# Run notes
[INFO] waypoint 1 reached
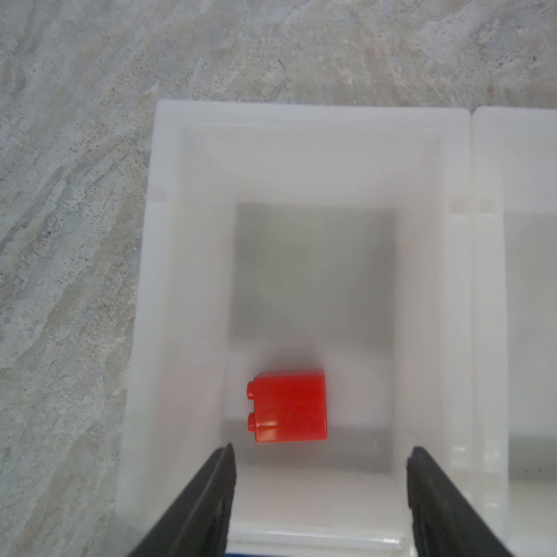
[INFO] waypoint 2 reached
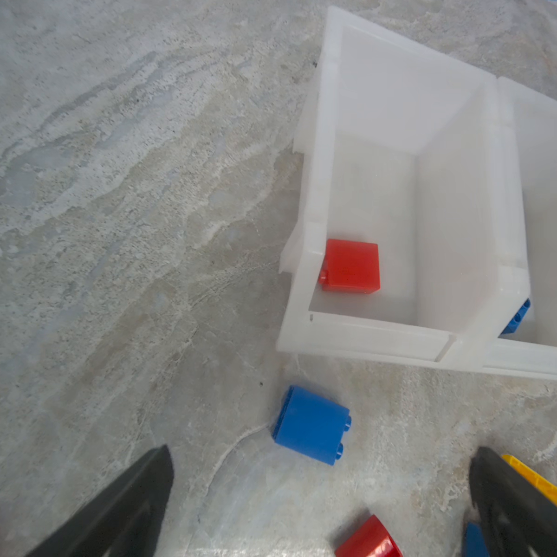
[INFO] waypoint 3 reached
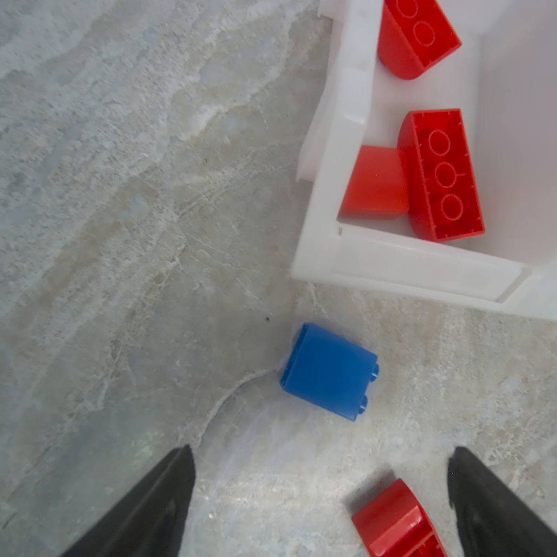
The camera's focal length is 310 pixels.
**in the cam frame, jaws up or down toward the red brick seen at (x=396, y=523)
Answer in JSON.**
{"result": "down"}

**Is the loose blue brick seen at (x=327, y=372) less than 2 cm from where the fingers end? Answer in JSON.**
{"result": false}

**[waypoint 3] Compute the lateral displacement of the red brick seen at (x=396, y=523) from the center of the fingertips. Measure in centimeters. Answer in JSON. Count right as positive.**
{"right_cm": 3.5}

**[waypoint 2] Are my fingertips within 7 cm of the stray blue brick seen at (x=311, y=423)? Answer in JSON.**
{"result": false}

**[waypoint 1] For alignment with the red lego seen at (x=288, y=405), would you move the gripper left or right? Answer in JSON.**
{"result": "left"}

